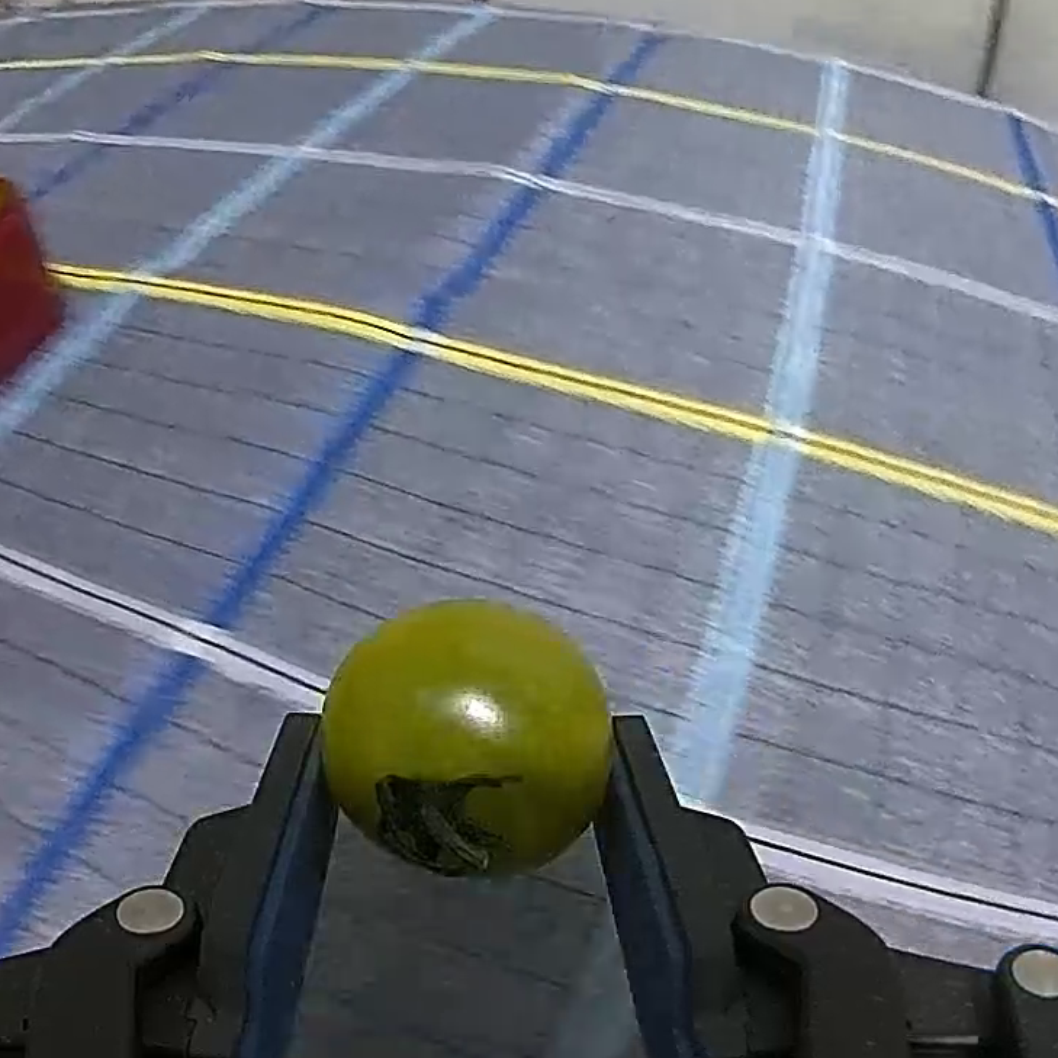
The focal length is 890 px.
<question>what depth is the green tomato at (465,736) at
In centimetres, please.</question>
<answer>Approx. 9.8 cm</answer>
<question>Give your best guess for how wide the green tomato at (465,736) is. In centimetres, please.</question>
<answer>Approx. 3.5 cm</answer>
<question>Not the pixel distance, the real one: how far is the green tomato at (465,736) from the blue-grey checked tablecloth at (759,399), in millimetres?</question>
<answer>Approx. 163 mm</answer>
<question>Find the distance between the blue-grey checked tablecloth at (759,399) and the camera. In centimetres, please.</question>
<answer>Approx. 22.9 cm</answer>
